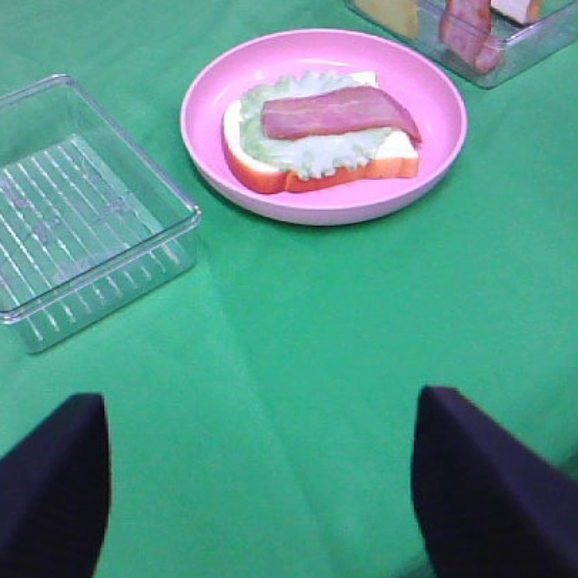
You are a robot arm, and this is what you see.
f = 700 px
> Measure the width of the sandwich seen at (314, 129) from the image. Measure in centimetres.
For the sandwich seen at (314, 129), the width is 14.1 cm.
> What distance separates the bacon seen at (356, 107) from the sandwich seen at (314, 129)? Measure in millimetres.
Measured point to point, the bacon seen at (356, 107) and the sandwich seen at (314, 129) are 36 mm apart.
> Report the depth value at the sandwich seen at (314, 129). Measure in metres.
Relative to the camera, the sandwich seen at (314, 129) sits at a depth of 0.511 m.
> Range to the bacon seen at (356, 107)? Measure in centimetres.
The bacon seen at (356, 107) has a depth from the camera of 51.8 cm.
